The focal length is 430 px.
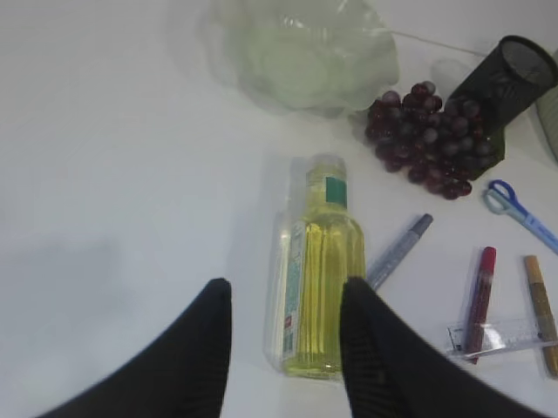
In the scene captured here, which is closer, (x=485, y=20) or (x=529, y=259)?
(x=529, y=259)

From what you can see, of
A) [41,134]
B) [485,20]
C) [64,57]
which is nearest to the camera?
[41,134]

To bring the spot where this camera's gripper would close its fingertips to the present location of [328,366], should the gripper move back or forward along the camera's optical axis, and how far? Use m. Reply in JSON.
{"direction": "forward", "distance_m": 0.197}

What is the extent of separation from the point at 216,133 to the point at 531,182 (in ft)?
1.344

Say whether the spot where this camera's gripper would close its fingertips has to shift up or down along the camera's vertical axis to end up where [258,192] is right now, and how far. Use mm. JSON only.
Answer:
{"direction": "up", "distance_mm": 35}

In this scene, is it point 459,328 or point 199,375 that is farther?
point 459,328

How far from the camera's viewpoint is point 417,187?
0.498 metres

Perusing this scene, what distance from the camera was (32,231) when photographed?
35.7 cm

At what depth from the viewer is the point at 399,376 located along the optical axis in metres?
0.072

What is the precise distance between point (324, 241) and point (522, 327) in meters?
0.250

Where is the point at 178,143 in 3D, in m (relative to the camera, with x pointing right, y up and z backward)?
(-0.102, 0.052, -0.435)

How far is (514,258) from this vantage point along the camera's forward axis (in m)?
0.490

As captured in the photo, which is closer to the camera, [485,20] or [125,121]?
[125,121]

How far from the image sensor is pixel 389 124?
1.562 feet

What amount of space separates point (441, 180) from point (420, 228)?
6.6cm

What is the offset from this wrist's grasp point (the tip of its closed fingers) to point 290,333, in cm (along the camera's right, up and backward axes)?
(0.7, -7.8, -22.0)

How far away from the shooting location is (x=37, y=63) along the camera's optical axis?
1.423 ft

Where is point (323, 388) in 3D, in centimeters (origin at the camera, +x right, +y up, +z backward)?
(3.8, -16.3, -36.3)

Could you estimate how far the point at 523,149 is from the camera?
0.587m

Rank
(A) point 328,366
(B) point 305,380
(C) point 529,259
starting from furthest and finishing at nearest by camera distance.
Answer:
(C) point 529,259 > (B) point 305,380 > (A) point 328,366

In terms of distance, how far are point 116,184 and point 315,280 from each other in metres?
0.202

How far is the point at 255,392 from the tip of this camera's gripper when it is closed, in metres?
0.260

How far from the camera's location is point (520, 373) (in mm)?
424

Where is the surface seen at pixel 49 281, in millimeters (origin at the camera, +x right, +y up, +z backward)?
(-182, -69, -342)

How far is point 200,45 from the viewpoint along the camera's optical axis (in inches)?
19.90

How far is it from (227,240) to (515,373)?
309 millimetres

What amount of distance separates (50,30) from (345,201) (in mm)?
358
